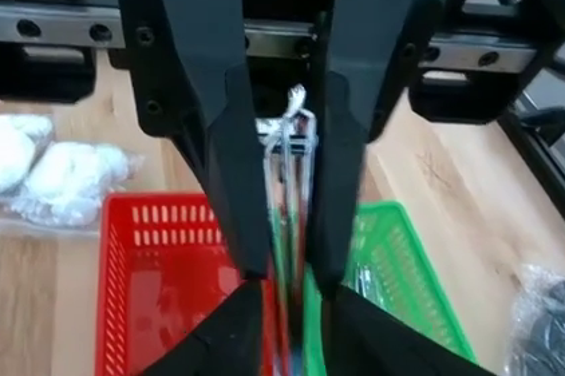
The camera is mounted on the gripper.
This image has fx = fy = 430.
(1) Looking down from my wrist, is the green basket @ [386, 242] off to my left?
Solution: no
(2) What distance lies between the red basket @ [168, 274] and the tips of the gripper, in centimetres? Just the number.
Solution: 24.2
(3) How far in front of the end effector tip, along its axis, is the green basket @ [386, 242], in centimetres? Just the number.
Solution: 23.9
